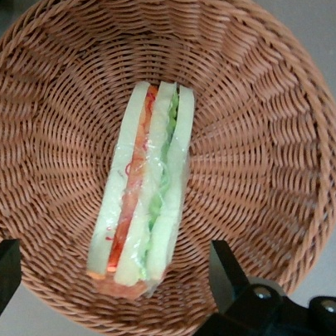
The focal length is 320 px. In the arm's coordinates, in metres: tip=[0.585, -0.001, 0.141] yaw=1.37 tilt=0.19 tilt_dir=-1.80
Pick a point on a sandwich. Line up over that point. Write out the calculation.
Sandwich: at (144, 187)
Going straight down, the gripper lands at: (130, 222)
Error right in the picture ≈ 0.006 m
Error up in the picture ≈ 0.016 m
Picture right, in the arm's axes = (cos(yaw), sin(yaw)) = (cos(1.37), sin(1.37)) = (0.199, 0.980)
Picture up, in the arm's axes = (-sin(yaw), cos(yaw)) = (-0.980, 0.199)
Move = error right · picture right + error up · picture up = 0.006 · (0.199, 0.980) + 0.016 · (-0.980, 0.199) = (-0.014, 0.009) m
Goal = tip + move = (0.585, -0.001) + (-0.014, 0.009) = (0.571, 0.008) m
Length of the move = √((-0.014)² + 0.009²) = 0.017 m
Lined up before the move (within 0.02 m)? 0.017 < 0.02, so yes
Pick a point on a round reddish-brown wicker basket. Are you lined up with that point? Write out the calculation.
Round reddish-brown wicker basket: at (40, 104)
Going straight down, the gripper lands at: (130, 222)
Error right in the picture ≈ -0.108 m
Error up in the picture ≈ 0.065 m
Picture right, in the arm's axes = (cos(yaw), sin(yaw)) = (cos(1.37), sin(1.37)) = (0.199, 0.980)
Picture up, in the arm's axes = (-sin(yaw), cos(yaw)) = (-0.980, 0.199)
Move = error right · picture right + error up · picture up = -0.108 · (0.199, 0.980) + 0.065 · (-0.980, 0.199) = (-0.085, -0.093) m
Goal = tip + move = (0.585, -0.001) + (-0.085, -0.093) = (0.500, -0.094) m
Length of the move = √((-0.085)² + (-0.093)²) = 0.126 m
Lined up (within 0.02 m)? 0.126 ≥ 0.02, so no
